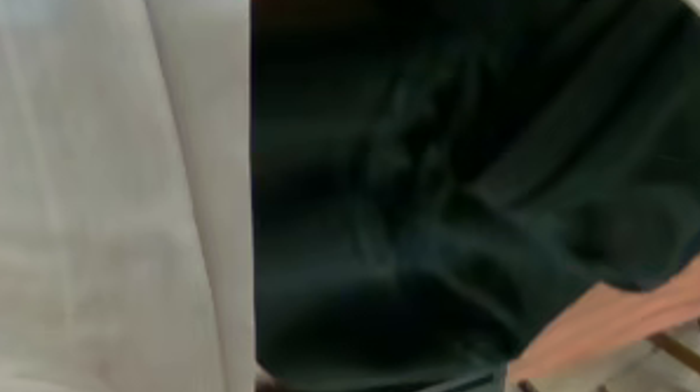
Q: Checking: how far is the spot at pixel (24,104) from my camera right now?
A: 160 millimeters
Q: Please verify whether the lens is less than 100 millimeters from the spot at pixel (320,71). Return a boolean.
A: false
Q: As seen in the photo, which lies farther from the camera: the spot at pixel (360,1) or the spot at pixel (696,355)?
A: the spot at pixel (696,355)
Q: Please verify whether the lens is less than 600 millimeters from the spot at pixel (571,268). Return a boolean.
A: true
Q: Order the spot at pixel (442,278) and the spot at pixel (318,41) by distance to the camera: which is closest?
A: the spot at pixel (318,41)
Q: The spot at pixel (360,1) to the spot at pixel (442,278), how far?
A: 107 millimeters
